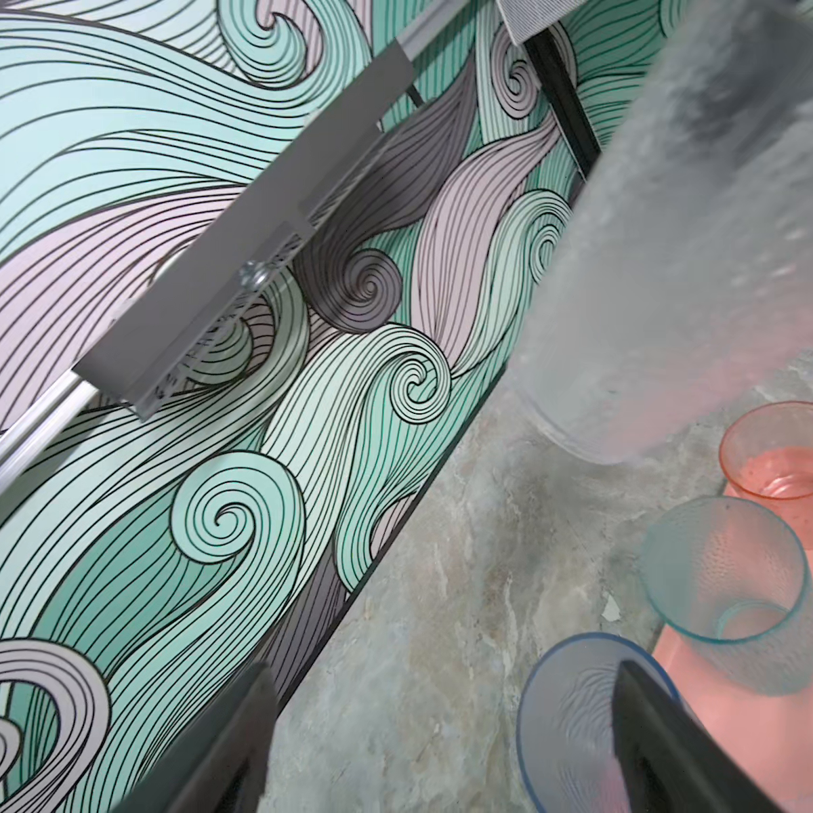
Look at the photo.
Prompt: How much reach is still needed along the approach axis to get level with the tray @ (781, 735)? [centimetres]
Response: About 10.3 cm

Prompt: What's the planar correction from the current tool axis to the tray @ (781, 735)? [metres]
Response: 0.209 m right, then 0.203 m down

